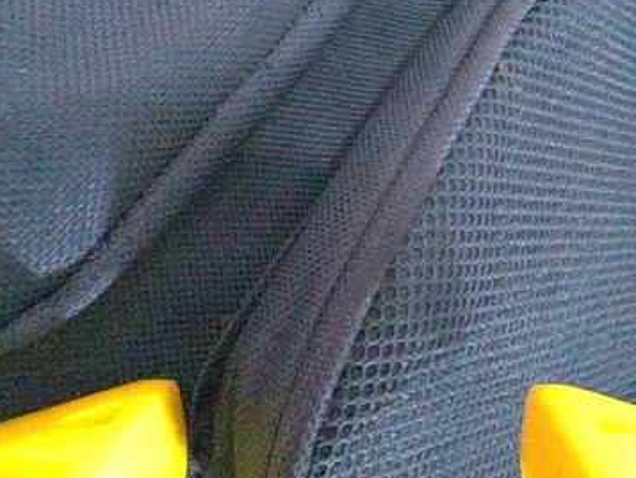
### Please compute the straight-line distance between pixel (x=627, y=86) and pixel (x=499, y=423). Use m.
Approximately 0.071 m.

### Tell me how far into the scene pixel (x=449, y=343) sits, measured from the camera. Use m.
Somewhere near 0.102 m.

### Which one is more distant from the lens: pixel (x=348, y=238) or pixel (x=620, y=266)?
My answer is pixel (x=620, y=266).

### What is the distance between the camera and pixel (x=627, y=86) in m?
Maybe 0.133 m.

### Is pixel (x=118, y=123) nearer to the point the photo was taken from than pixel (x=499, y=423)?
yes

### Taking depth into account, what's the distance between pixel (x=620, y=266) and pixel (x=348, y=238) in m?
Roughly 0.071 m.

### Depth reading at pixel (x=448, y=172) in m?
Approximately 0.098 m.

